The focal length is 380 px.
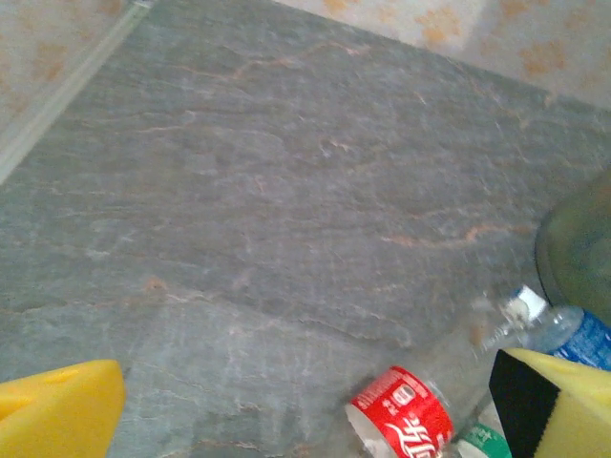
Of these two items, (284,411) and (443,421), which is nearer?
(443,421)

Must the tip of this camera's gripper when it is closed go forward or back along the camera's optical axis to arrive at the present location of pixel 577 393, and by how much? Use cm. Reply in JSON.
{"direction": "back", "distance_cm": 2.7}

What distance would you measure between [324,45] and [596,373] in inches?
19.86

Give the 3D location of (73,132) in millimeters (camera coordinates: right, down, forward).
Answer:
(-233, -100, 382)

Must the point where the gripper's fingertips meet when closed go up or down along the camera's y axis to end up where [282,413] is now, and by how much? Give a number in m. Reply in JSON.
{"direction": "down", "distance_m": 0.109}

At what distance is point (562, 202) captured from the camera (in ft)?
1.360

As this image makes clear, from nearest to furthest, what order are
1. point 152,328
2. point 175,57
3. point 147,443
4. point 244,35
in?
1. point 147,443
2. point 152,328
3. point 175,57
4. point 244,35

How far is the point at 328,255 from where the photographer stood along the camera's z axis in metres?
0.359

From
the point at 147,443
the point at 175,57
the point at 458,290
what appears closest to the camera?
the point at 147,443

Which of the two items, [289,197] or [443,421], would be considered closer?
[443,421]

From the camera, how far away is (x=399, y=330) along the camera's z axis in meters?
0.335

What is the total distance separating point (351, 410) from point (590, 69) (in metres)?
0.527

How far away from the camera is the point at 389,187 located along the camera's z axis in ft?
1.330

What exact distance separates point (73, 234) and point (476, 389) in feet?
1.245

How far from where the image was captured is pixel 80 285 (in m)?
0.314

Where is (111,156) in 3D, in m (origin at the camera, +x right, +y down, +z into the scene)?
(-0.190, -0.073, 0.375)

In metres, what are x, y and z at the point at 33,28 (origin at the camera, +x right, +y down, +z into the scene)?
(-0.303, -0.229, 0.422)

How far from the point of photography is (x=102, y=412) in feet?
0.282

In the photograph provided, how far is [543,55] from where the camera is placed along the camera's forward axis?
19.17 inches

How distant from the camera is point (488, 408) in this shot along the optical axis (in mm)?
306

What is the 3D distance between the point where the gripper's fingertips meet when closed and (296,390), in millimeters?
228

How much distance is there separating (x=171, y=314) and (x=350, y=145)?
0.259 m

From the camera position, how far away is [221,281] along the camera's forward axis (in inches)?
13.11

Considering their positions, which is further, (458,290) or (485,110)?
(485,110)

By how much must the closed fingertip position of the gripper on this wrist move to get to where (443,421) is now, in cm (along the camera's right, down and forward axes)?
(9.5, 9.4, 15.7)

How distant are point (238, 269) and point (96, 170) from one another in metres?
0.173

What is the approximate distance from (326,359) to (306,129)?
25.0 cm
